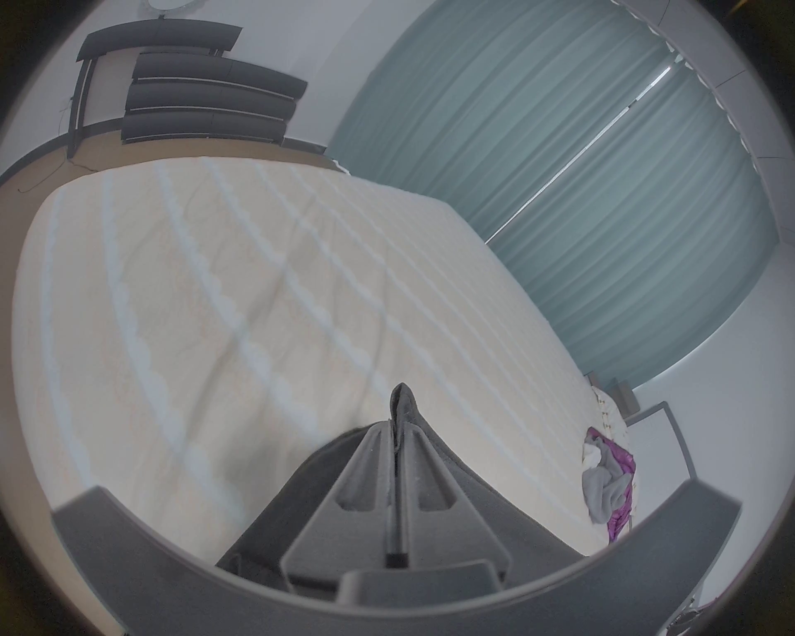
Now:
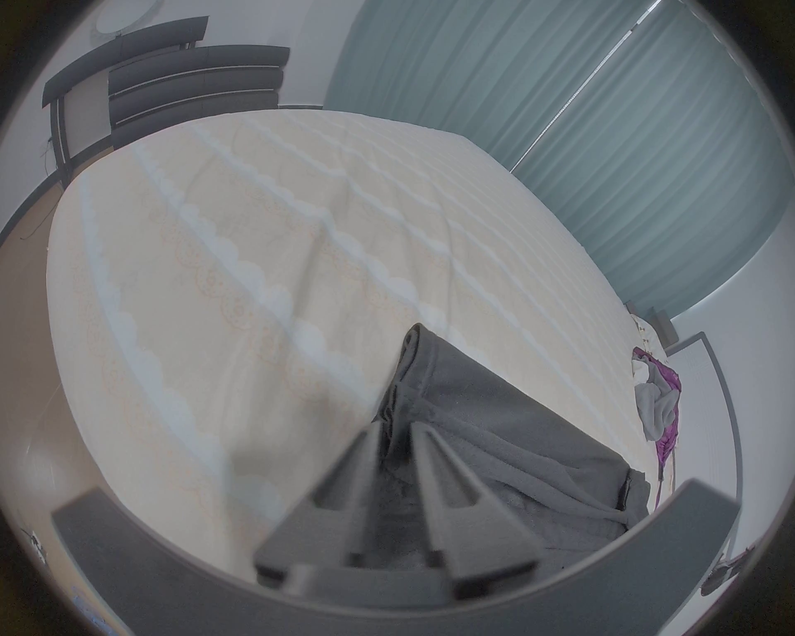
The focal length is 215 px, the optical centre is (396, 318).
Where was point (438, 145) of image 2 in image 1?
[414, 214]
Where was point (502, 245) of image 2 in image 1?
[449, 342]
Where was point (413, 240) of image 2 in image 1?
[335, 351]
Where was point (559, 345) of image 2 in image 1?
[491, 455]
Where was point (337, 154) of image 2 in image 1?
[289, 230]
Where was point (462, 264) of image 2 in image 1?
[387, 376]
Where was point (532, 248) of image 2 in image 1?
[486, 338]
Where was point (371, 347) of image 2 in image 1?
[256, 477]
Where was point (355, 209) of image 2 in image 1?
[280, 310]
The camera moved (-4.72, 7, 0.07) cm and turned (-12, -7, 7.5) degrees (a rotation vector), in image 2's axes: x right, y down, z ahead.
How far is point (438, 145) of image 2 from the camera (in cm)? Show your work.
In image 1: (414, 214)
Lens distortion: too large to triangulate
Depth ≈ 50.3 cm
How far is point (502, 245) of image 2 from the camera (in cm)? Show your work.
In image 1: (449, 342)
Lens distortion: too large to triangulate
Depth ≈ 29.6 cm
